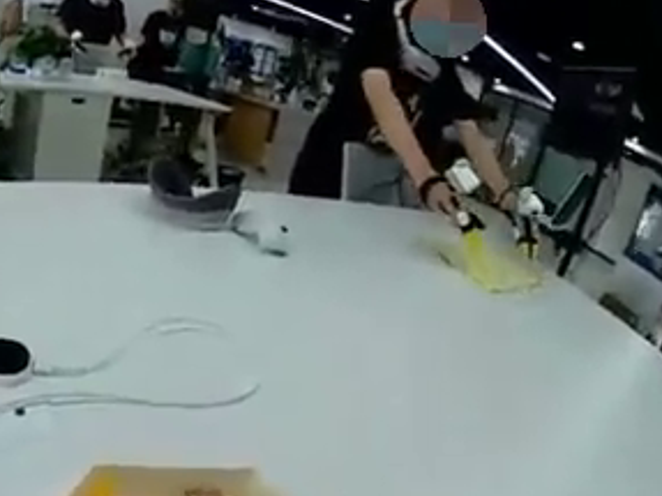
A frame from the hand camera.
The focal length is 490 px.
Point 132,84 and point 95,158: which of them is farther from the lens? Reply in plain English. That's point 132,84.
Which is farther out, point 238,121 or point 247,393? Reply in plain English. The farther one is point 238,121.
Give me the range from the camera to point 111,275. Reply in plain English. Its depth is about 21.5 in.
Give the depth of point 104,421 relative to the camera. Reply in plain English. 13.1 in.
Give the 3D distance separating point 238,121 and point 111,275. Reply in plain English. It comes to 166.1 in.
